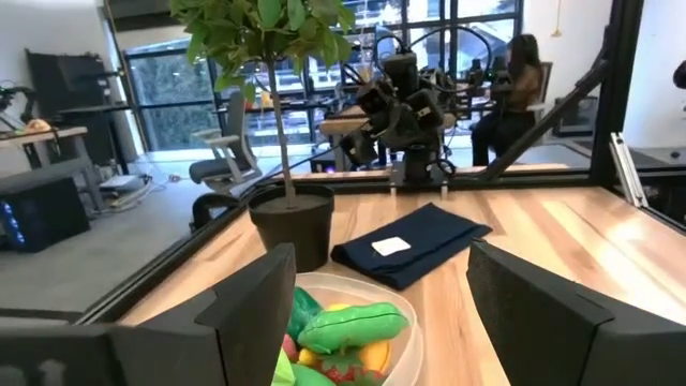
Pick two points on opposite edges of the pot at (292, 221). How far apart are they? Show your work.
Actual span ~ 9.6 cm
Edges: (257, 228), (330, 228)
Span in pixels = 330 - 257 = 73 px
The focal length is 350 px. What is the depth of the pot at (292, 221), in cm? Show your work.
Distance = focal length * actual span / span in pixels = 350 * 9.6 / 73 = 46.0 cm
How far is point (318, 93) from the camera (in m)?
4.056
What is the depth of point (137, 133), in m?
4.628
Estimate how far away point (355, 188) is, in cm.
78.7
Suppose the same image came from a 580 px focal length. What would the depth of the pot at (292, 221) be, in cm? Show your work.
Distance = focal length * actual span / span in pixels = 580 * 9.6 / 73 = 76.3 cm
